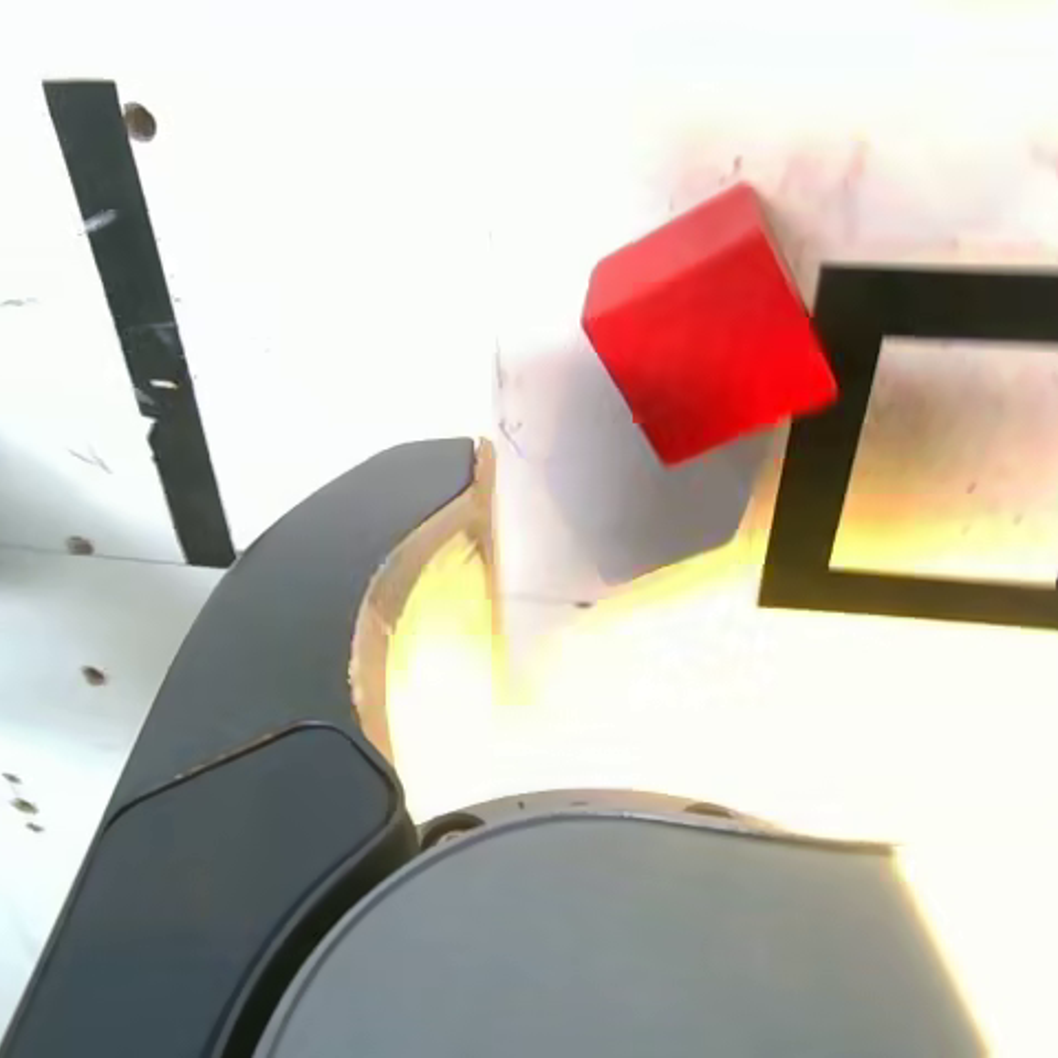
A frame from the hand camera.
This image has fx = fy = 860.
In camera coordinates, the straight black tape strip at 87,120 has a depth of 21.5 centimetres.
End to end, the straight black tape strip at 87,120 spans about 14.8 centimetres.
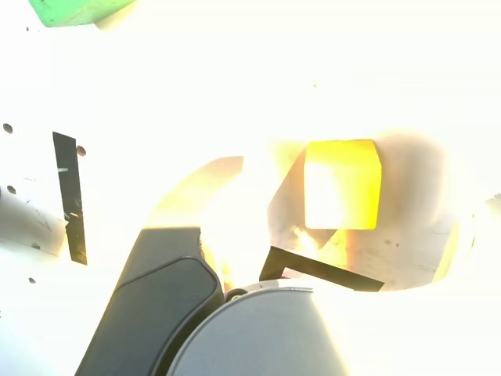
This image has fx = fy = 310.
In camera coordinates, the green cube at 75,17 has a depth of 15.6 centimetres.
